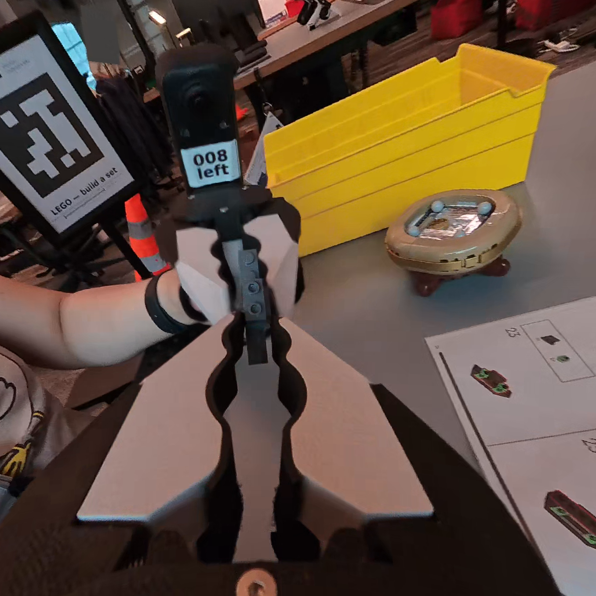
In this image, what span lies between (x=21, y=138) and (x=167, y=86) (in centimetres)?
61.5

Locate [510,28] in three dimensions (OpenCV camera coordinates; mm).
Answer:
(1736, -2185, 3536)

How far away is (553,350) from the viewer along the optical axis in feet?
0.84

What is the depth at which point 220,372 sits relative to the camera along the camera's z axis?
0.315ft

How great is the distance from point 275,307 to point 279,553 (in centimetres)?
15.9

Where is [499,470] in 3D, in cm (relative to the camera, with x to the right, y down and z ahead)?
(11.4, 10.1, 20.3)

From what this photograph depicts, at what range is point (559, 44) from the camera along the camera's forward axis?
2682 millimetres

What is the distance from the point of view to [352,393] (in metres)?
0.09

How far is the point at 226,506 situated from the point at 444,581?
8.76 inches

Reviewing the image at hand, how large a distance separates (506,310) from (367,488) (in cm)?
27.5

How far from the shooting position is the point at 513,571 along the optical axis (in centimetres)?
5.4

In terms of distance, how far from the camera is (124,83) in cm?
287.9

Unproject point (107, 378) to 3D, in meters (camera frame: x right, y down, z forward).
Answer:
(-0.323, 0.140, 0.552)

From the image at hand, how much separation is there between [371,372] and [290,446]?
227mm

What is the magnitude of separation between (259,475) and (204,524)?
0.20 m

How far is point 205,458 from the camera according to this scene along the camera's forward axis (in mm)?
68

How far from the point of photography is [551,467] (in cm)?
19.6

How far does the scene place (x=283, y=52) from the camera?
1.52 metres
